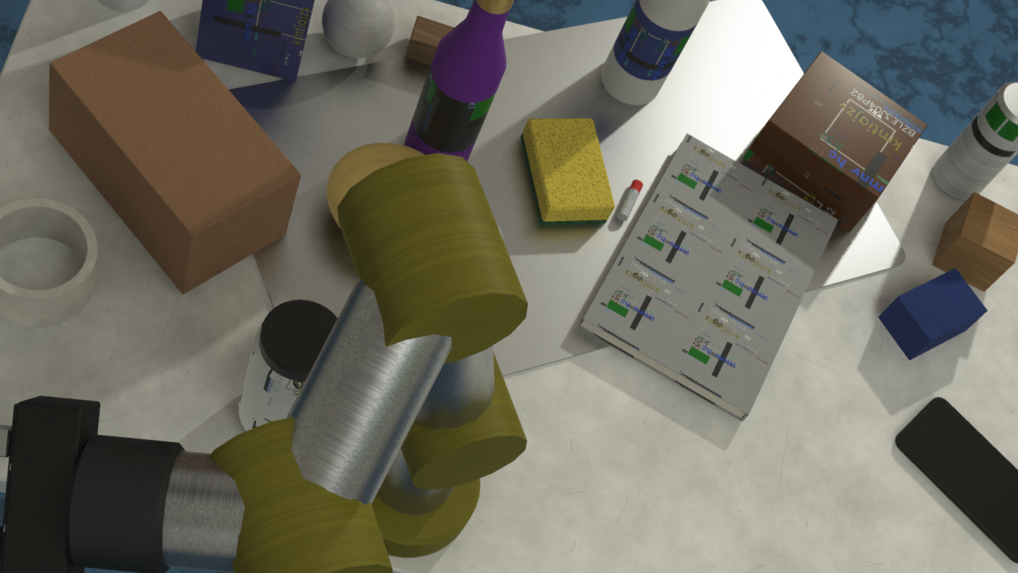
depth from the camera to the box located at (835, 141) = 5 feet
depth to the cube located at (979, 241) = 5 feet
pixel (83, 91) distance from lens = 4 feet
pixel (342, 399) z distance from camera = 3 feet
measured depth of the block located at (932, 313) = 5 feet
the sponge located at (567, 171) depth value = 5 feet
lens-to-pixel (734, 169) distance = 5 feet
